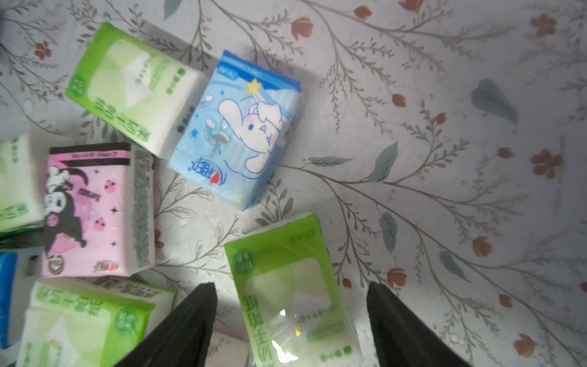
true distance the spot at (132, 103) to the spot at (291, 156): 9.9 cm
the spot at (428, 153) z distance from camera: 13.0 cm
the spot at (209, 99) distance from viewpoint: 11.9 cm
direct distance the spot at (422, 19)–the spot at (209, 99): 14.7 cm
dist the spot at (428, 153) to the spot at (122, 208): 18.8 cm
the spot at (122, 208) depth from viewpoint: 11.9 cm
nearer the camera, the spot at (113, 323) or the spot at (422, 19): the spot at (113, 323)
